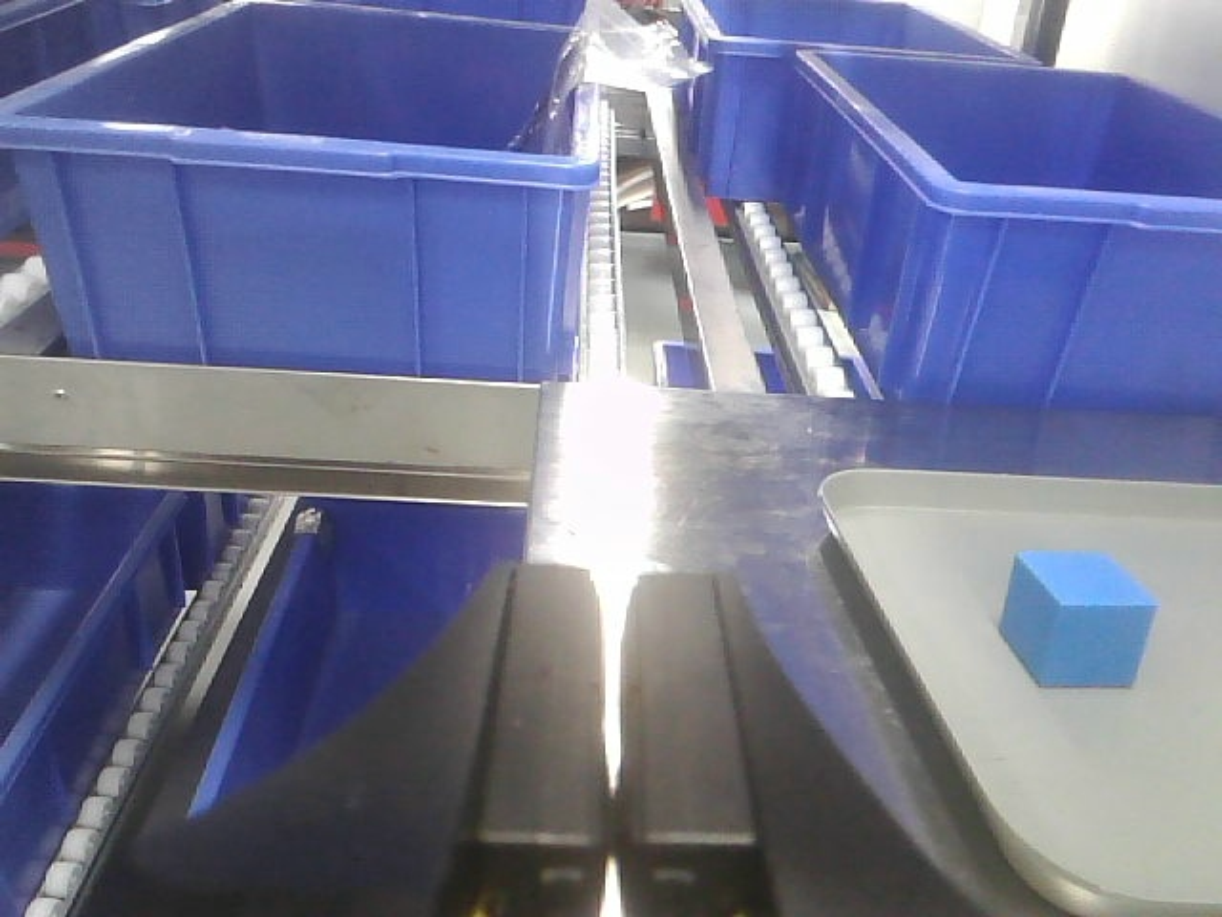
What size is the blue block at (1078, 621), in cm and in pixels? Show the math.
Real size ≈ 4.9 cm
Opposite edges: (1078, 551), (1078, 686)
Size in the image = 686 − 551 = 135 px
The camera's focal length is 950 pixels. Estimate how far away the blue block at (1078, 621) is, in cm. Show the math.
Depth = focal length × real size ÷ size in the image = 950 × 4.9 ÷ 135 = 34.5 cm
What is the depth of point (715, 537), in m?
0.43
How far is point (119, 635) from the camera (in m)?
1.05
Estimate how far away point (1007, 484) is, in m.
0.47
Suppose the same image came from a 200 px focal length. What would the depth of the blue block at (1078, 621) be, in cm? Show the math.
Depth = focal length × real size ÷ size in the image = 200 × 4.9 ÷ 135 = 7.3 cm
